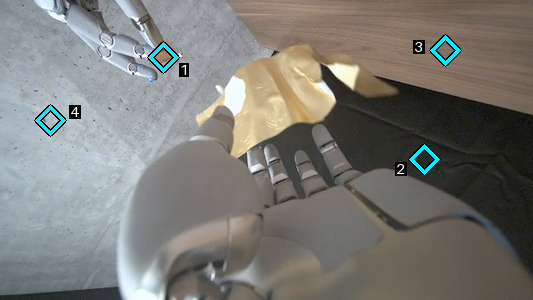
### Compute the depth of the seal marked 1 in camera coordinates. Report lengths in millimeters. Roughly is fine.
236

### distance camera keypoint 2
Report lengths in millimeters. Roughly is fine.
347

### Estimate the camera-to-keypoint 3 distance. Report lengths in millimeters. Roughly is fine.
293

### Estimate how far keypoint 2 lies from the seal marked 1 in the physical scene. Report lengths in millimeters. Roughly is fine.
459

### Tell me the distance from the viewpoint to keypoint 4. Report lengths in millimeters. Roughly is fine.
672

